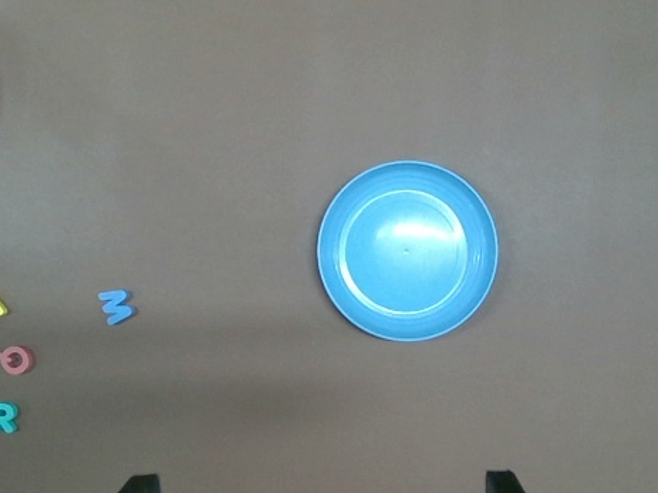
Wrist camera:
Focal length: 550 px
> How far back from the lens is point 405,398 in centimetres? Format: JSON
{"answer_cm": 62}
> the depth at point 469,125 in centimetres? Format: JSON
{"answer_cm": 62}
> What's the depth to point 122,448 in centimetres? Format: JSON
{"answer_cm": 64}
> Measure the straight-line distance from point 469,125 to point 266,134. (in centimetres) Format: JSON
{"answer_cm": 23}
> Based on this photo, what's the distance between point 405,398 and point 350,358 in centimetres? Format: JSON
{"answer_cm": 8}
> Let me know the depth of point 266,134. (in centimetres) Format: JSON
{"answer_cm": 64}
